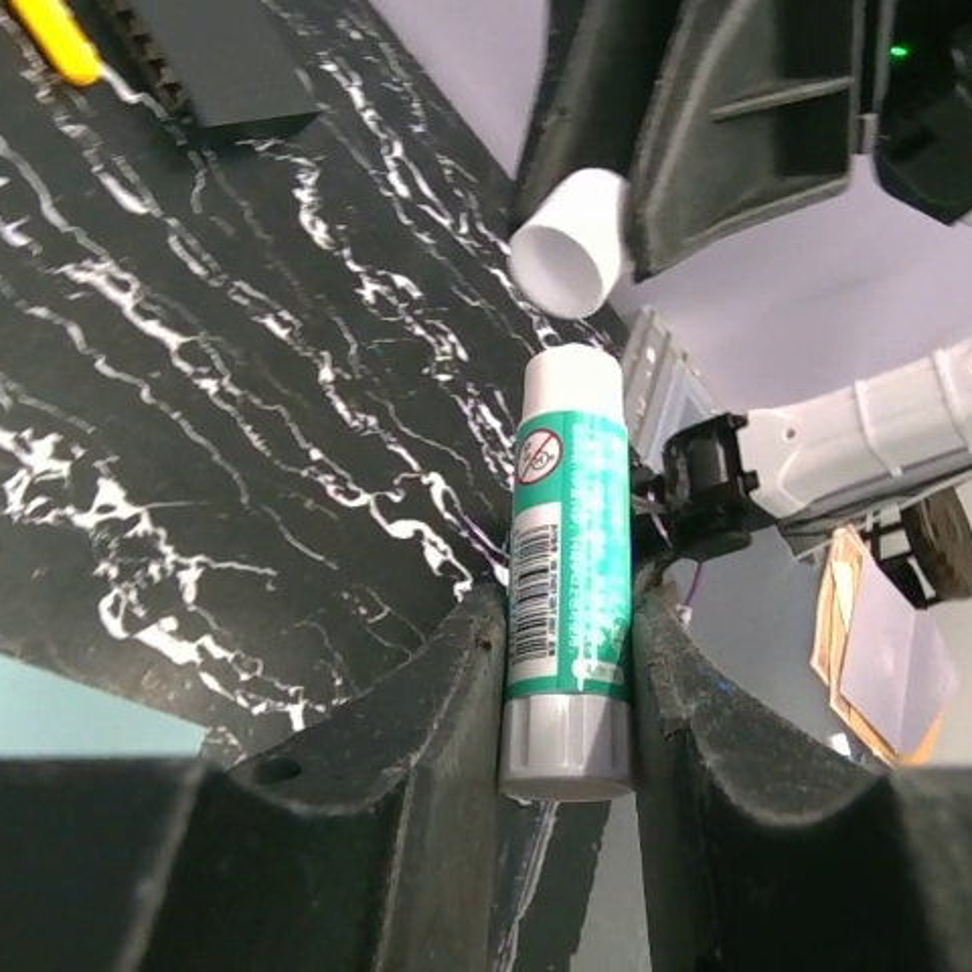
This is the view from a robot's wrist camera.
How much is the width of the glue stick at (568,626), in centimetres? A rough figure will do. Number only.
2
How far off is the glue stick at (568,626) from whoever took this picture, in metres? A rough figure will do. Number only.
0.13
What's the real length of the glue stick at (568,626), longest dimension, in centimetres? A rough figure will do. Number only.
7
